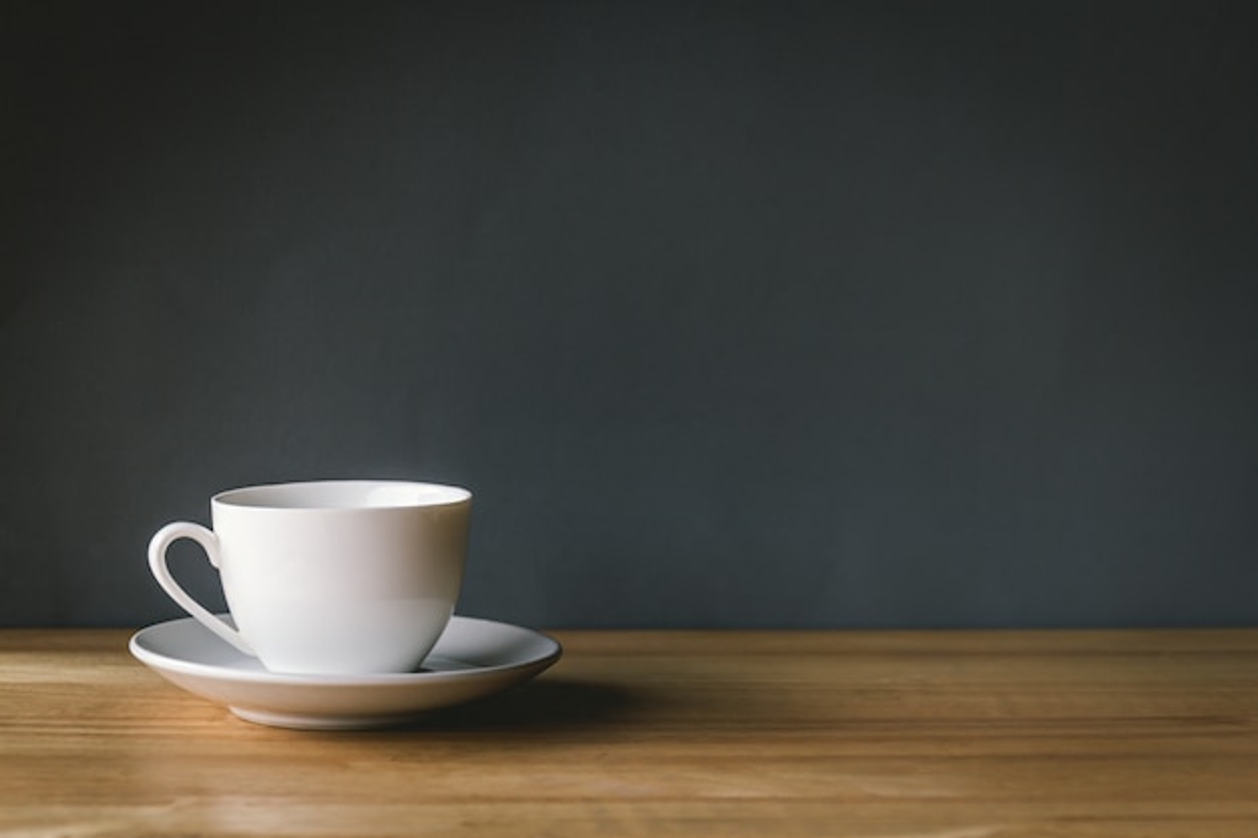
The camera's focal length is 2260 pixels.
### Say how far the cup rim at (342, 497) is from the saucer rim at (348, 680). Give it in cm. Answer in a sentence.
The Euclidean distance from the cup rim at (342, 497) to the saucer rim at (348, 680) measures 11.9 cm.

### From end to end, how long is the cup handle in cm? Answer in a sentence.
The length of the cup handle is about 5.2 cm.

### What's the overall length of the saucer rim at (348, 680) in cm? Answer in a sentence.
Taking its longest dimension, the saucer rim at (348, 680) measures about 14.0 cm.

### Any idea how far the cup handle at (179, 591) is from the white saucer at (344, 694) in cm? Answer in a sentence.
In the real scene, the cup handle at (179, 591) and the white saucer at (344, 694) are separated by 8.6 cm, point to point.

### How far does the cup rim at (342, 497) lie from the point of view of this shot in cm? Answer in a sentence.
The estimated depth of the cup rim at (342, 497) from the camera is 81.6 cm.

